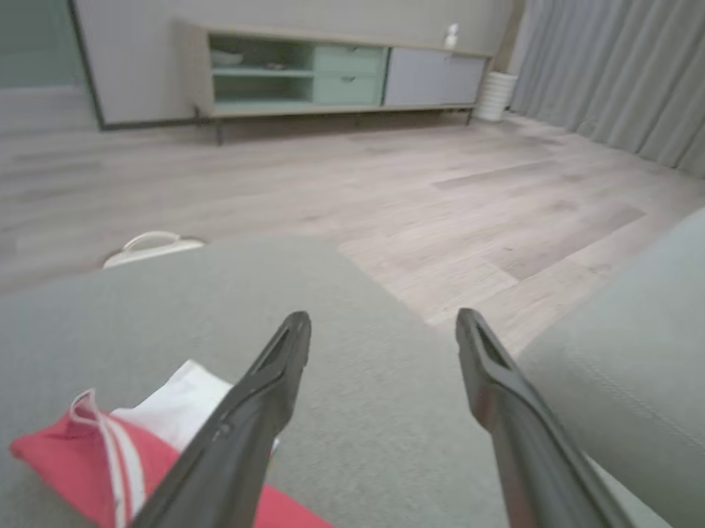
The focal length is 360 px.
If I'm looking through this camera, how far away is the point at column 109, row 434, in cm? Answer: 21.9 centimetres
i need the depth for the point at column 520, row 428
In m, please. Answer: 0.067 metres
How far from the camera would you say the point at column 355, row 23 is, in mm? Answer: 2319 millimetres
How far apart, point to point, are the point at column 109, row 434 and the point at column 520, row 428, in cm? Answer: 24.7 centimetres
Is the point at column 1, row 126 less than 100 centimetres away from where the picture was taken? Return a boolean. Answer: False
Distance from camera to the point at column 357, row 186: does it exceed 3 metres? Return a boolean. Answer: False
